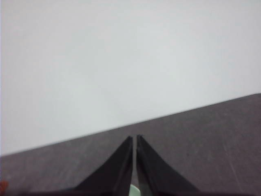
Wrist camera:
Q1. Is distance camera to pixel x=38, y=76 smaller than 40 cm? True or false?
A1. false

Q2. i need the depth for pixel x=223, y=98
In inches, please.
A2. 29 in

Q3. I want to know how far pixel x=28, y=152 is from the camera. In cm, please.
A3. 79 cm

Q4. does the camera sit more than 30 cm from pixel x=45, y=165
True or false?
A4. true

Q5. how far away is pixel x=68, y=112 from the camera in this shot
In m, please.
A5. 0.76 m

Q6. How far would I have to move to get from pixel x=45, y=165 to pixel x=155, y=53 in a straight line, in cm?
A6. 55 cm

